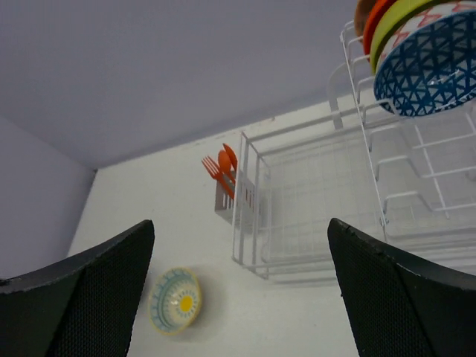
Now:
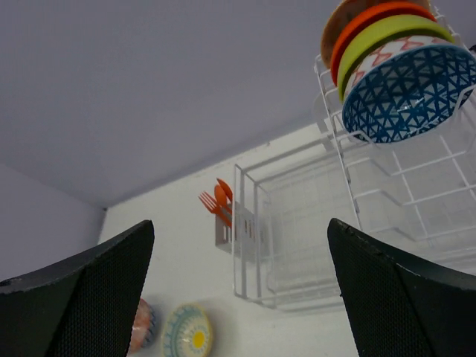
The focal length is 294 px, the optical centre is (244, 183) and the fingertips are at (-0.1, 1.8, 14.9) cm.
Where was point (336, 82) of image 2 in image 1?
[369, 48]
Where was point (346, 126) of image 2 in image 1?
[375, 92]
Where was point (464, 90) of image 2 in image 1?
out of view
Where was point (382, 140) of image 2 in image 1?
[407, 113]
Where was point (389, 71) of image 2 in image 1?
[425, 42]
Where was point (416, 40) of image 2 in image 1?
[468, 4]
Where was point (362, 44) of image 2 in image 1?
[406, 6]
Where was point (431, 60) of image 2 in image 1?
[471, 33]
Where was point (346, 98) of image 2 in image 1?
[382, 62]
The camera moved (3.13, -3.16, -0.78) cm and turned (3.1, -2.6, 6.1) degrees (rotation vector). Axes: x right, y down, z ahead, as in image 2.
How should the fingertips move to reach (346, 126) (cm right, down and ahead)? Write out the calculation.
Match in image 1: (375, 92)
Lens distortion: small
Without the rotation = (375, 92) rotated by (-3.1, 2.6, -6.1) degrees = (379, 93)
Parallax in x = 379 - 346 = 33 px
Pixels from centre = 379 - 244 = 135 px
Depth = (focal length * move right - pixels from centre * move ahead) / parallax = (294 * 3.13 - 135 * (-0.78)) / 33 = (920.22 - (-105.3)) / 33 = 1025.52 / 33 = 31.1 cm
Right of the camera = (x - centre x) * depth / focal length = (346 - 244) * 31.1 / 294 = 10.8 cm
Down from the camera = (y - centre y) * depth / focal length = (126 - 183) * 31.1 / 294 = -6.0 cm
From the fingertips = (right, down, depth) - fingertips = (10.8, -6.0, 31.1) - (-0.1, 1.8, 14.9) = (10.9, -7.8, 16.2) cm
Between the fingers? no
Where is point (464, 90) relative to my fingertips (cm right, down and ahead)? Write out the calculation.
Match in image 1: out of view, so can't triangulate
Depth by eye ≈ 26.5 cm
Right of the camera ≈ 20.2 cm
Down from the camera ≈ -8.5 cm
From the fingertips = (right, down, depth) - fingertips = (20.2, -8.5, 26.5) - (-0.1, 1.8, 14.9) = (20.3, -10.3, 11.6) cm
Between the fingers? no
